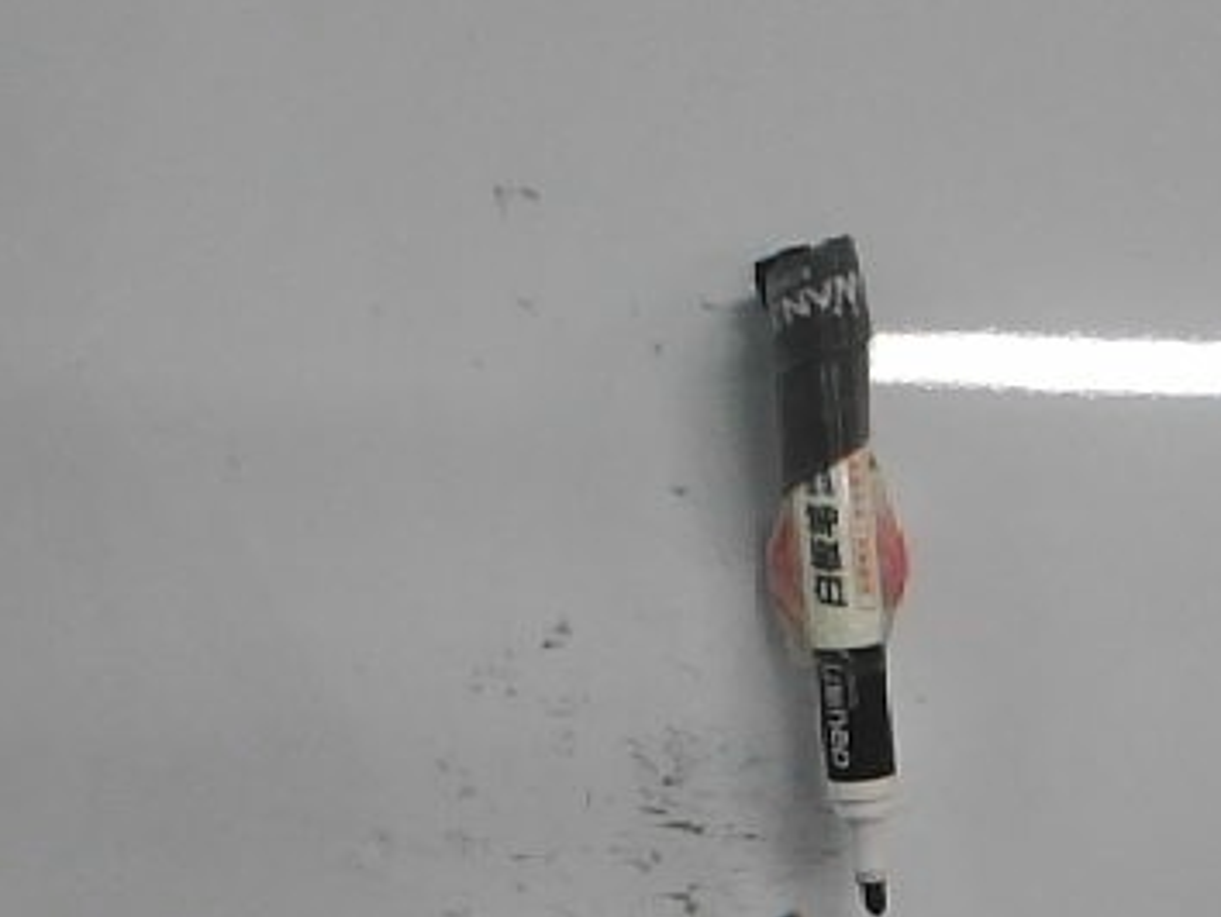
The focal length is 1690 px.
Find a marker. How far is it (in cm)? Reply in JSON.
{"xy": [839, 542], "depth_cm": 33.3}
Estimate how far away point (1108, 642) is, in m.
0.36
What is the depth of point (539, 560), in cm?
36.1
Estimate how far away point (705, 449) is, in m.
0.36
